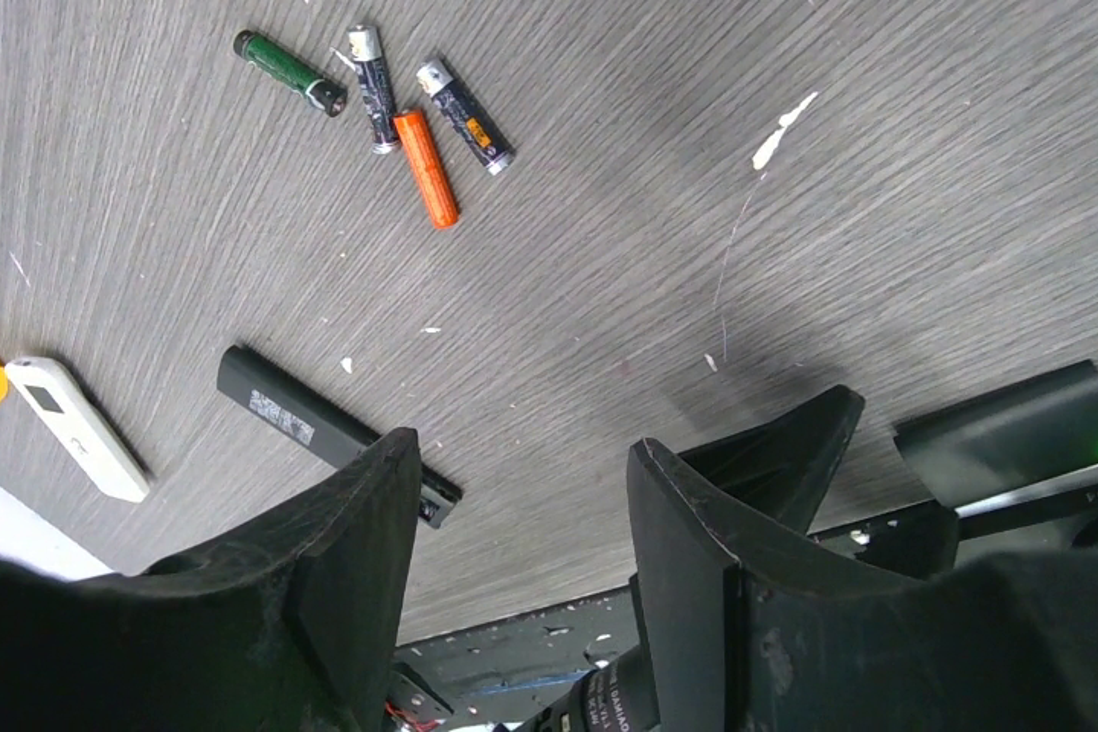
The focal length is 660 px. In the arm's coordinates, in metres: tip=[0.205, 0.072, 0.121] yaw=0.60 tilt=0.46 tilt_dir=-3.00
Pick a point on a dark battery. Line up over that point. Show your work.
Dark battery: at (471, 122)
Going straight down, the gripper lands at: (658, 232)
Gap right in the image ≈ -0.065 m
Gap up in the image ≈ 0.031 m
Image right, in the arm's axes = (cos(yaw), sin(yaw)) = (cos(0.60), sin(0.60)) = (0.825, 0.565)
Image up, in the arm's axes = (-sin(yaw), cos(yaw)) = (-0.565, 0.825)
Move = gap right × image right + gap up × image up = -0.065 × (0.825, 0.565) + 0.031 × (-0.565, 0.825) = (-0.071, -0.011) m
Target = tip + move = (0.205, 0.072) + (-0.071, -0.011) = (0.134, 0.061) m
Distance to move = √((-0.071)² + (-0.011)²) = 0.072 m
Lined up to begin with (within 0.02 m)? 0.072 ≥ 0.02, so no
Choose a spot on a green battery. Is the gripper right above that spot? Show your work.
Green battery: at (260, 52)
Going straight down, the gripper lands at: (658, 232)
Gap right in the image ≈ -0.148 m
Gap up in the image ≈ 0.046 m
Image right, in the arm's axes = (cos(yaw), sin(yaw)) = (cos(0.60), sin(0.60)) = (0.825, 0.565)
Image up, in the arm's axes = (-sin(yaw), cos(yaw)) = (-0.565, 0.825)
Move = gap right × image right + gap up × image up = -0.148 × (0.825, 0.565) + 0.046 × (-0.565, 0.825) = (-0.148, -0.046) m
Target = tip + move = (0.205, 0.072) + (-0.148, -0.046) = (0.057, 0.026) m
Distance to move = √((-0.148)² + (-0.046)²) = 0.155 m
Lined up (within 0.02 m)? 0.155 ≥ 0.02, so no
